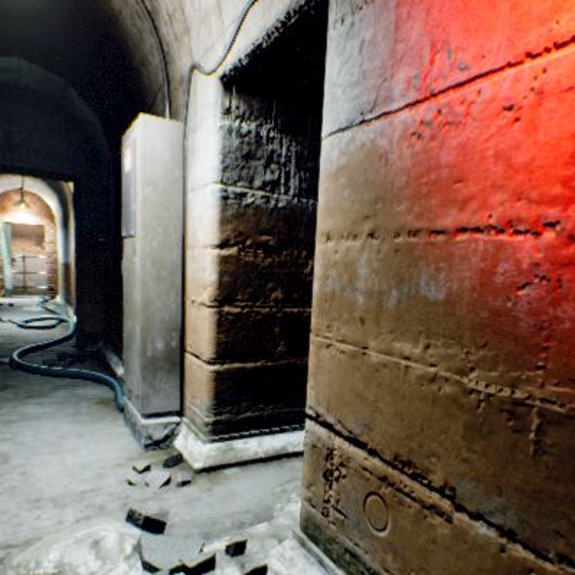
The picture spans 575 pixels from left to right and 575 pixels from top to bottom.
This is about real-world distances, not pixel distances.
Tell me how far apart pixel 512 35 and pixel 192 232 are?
2.16 m

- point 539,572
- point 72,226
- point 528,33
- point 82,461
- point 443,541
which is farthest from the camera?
point 72,226

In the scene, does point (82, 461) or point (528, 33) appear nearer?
point (528, 33)

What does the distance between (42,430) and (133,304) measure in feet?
3.65

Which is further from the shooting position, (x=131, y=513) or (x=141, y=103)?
(x=141, y=103)

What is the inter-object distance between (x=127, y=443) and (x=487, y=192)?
8.89 ft

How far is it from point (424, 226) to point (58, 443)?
2.74 meters

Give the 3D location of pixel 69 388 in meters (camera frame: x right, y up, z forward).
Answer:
(-1.98, -0.95, 4.22)

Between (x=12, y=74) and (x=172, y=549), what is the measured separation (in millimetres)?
5465

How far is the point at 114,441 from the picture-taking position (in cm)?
296

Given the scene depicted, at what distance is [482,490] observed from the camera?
0.98 metres

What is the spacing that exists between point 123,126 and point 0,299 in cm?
1004

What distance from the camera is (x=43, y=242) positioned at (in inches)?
717

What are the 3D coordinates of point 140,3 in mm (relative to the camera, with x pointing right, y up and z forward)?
(-885, 1699, 3115)

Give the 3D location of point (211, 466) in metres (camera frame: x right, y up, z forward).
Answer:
(-0.43, -1.03, 2.55)

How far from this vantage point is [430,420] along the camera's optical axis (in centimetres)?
113

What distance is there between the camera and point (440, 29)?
1.19 meters

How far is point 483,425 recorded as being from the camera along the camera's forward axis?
3.26 ft

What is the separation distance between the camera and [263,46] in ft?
7.17

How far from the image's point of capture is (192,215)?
2.90 metres

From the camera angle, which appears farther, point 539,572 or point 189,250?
point 189,250

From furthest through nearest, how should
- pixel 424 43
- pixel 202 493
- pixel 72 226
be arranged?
1. pixel 72 226
2. pixel 202 493
3. pixel 424 43

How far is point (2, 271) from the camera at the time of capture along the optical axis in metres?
13.5
